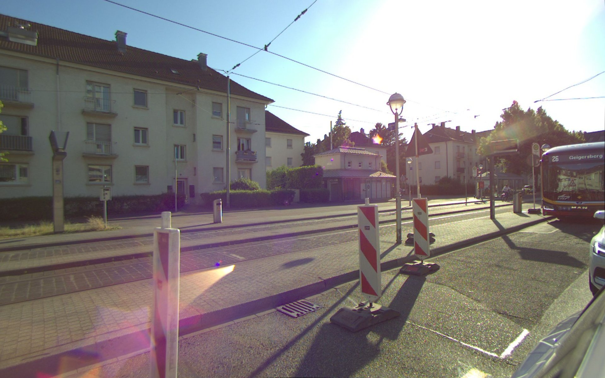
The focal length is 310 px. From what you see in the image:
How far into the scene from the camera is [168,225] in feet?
42.8

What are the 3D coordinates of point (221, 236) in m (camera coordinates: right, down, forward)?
(-2.38, 1.53, 9.64)

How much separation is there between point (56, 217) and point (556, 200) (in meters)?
25.0

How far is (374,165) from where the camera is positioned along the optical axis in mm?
39976

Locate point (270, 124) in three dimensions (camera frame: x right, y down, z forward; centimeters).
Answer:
(-450, -935, 5020)

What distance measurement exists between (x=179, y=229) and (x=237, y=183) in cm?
1514

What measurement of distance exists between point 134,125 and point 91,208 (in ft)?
25.6

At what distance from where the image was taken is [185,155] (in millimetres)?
27233

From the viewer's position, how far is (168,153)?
2630 cm

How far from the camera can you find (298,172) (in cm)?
3322

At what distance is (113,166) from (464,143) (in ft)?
204

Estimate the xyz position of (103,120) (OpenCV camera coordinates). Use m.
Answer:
(-14.23, -4.57, 22.79)

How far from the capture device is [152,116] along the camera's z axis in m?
25.0

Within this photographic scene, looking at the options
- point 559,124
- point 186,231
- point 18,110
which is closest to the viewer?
point 186,231

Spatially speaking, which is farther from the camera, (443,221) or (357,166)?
(357,166)

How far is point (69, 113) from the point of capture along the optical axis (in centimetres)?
2151

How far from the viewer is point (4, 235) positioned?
10.8 meters

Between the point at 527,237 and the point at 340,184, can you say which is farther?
the point at 340,184

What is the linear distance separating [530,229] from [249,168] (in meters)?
24.1

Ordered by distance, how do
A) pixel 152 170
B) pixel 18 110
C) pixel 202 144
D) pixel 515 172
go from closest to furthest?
1. pixel 18 110
2. pixel 152 170
3. pixel 202 144
4. pixel 515 172

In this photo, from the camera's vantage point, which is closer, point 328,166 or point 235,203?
point 235,203

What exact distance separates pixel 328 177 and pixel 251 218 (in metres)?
19.9

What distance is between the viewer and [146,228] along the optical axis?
1214 centimetres
